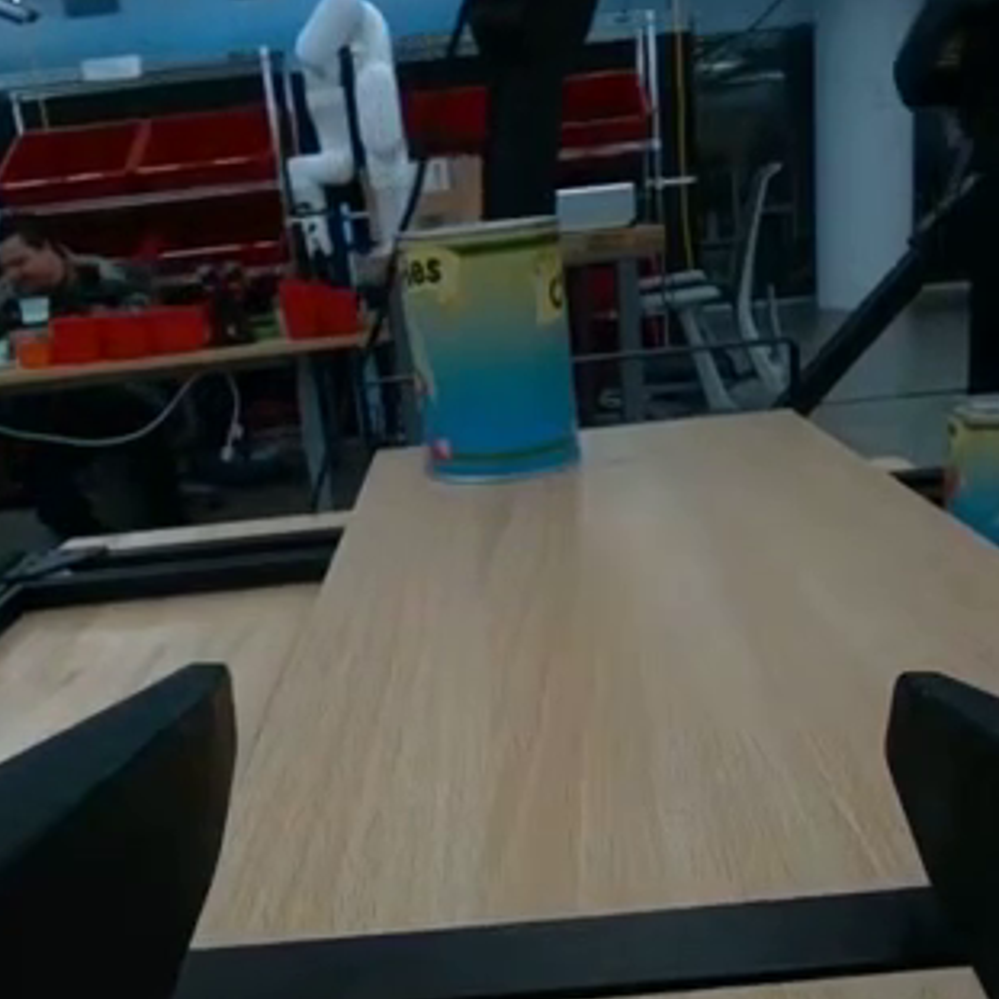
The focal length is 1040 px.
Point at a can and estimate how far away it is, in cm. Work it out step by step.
Position in the image: (480, 268)
Edge pixels: (411, 358), (568, 344)
Size in the image = √((568 - 411)² + (358 - 344)²) = 158 px
Physical size ≈ 6.4 cm
Distance = focal length · physical size / size in the image = 1040 · 6.4 / 158 = 42.1 cm
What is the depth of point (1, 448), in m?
3.626
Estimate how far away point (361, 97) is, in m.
2.709
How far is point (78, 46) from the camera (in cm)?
462.1
